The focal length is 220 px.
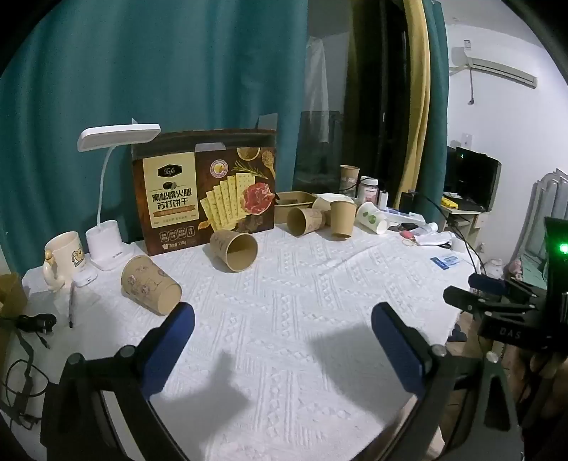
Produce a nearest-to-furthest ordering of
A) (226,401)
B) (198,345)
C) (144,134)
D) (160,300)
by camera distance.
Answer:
1. (226,401)
2. (198,345)
3. (160,300)
4. (144,134)

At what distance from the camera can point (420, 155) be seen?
982 mm

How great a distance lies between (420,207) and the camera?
1078 millimetres

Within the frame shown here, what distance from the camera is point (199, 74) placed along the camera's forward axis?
0.42 metres

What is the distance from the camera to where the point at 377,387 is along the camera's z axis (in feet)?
0.64

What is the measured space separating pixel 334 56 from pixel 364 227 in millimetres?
1347

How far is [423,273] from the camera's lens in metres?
0.42

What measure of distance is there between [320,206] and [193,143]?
370 mm

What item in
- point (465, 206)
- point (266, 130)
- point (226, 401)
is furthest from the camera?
point (465, 206)

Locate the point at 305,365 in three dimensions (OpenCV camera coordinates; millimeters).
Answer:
(27, 166, 232)

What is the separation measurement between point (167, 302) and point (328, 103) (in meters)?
1.53

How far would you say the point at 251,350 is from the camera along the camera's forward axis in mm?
250

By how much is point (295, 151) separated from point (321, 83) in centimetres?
107.8

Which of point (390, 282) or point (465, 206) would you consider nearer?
point (390, 282)

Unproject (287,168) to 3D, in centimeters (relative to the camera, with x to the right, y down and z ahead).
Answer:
(1.2, -19.2, 66.3)

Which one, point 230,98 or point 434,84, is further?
point 434,84

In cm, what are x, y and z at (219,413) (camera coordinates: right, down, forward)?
(-6.8, 19.1, 16.2)

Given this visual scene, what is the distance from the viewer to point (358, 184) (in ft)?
2.54

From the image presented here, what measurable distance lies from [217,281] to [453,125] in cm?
238.8

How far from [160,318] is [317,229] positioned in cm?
44.5

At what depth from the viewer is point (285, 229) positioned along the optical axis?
59.0 cm

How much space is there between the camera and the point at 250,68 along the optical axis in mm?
474

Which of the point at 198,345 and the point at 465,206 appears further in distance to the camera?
the point at 465,206
